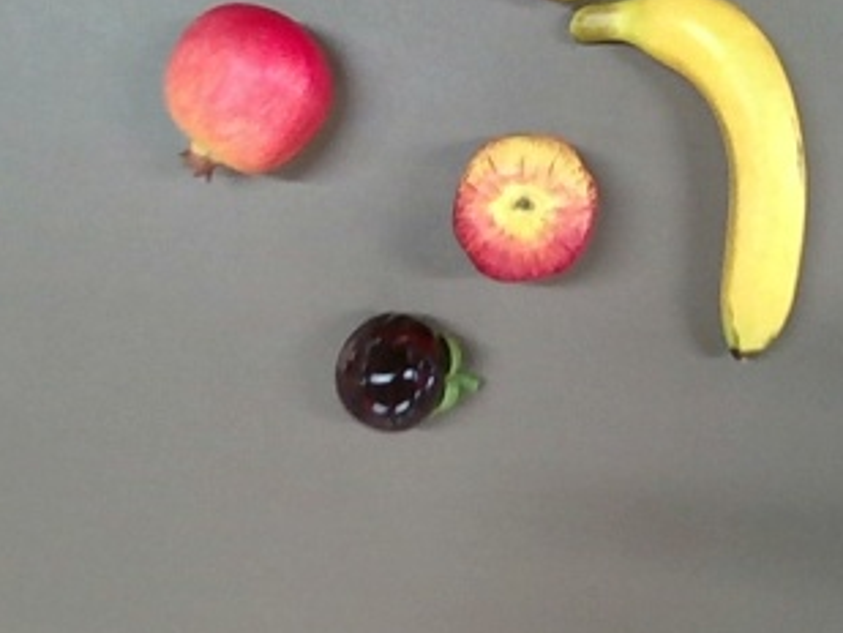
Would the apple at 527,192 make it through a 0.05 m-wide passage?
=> no
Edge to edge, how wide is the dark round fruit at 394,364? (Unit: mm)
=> 56 mm
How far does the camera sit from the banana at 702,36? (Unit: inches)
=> 19.4 in
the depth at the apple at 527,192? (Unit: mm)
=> 491 mm
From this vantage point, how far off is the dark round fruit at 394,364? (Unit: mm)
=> 531 mm
